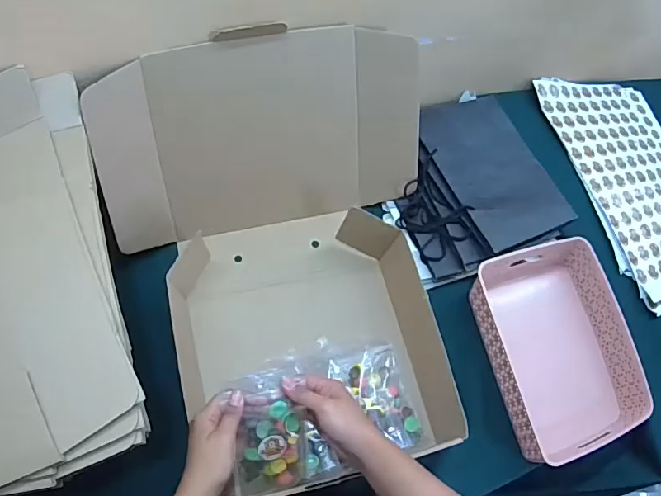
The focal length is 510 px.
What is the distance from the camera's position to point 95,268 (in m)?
0.476

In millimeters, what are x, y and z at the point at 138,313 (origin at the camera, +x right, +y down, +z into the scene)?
(-284, 97, 713)

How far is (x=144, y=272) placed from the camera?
0.737 m

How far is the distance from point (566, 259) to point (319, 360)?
0.470 m

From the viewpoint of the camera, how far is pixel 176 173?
0.709 metres

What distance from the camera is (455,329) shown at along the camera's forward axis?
75.5 centimetres

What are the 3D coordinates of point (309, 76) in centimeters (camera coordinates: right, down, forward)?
(-2.7, -24.5, 69.7)

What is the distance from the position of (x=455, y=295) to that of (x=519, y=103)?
1.509ft

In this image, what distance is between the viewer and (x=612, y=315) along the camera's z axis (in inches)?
28.71

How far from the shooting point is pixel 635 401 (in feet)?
2.252

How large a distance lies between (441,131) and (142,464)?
73.9 centimetres

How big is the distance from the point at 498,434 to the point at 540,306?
0.680 ft

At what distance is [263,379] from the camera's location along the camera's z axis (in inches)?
21.57

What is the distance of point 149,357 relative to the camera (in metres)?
0.698

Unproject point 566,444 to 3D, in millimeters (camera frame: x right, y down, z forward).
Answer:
(346, 281, 636)

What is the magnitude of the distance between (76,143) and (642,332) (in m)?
0.927

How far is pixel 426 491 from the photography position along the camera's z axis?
452 mm
